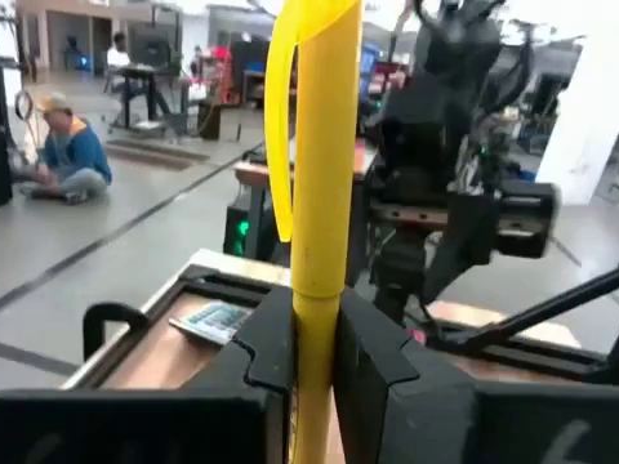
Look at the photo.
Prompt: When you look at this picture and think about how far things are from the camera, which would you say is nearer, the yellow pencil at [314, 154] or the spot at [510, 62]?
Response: the yellow pencil at [314, 154]

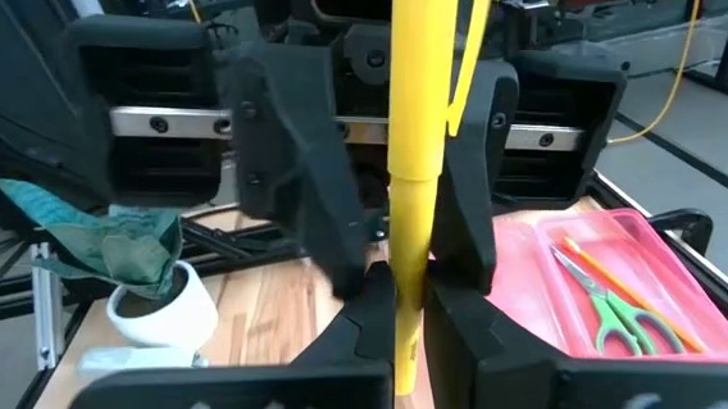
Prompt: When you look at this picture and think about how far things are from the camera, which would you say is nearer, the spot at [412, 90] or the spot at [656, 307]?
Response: the spot at [412, 90]

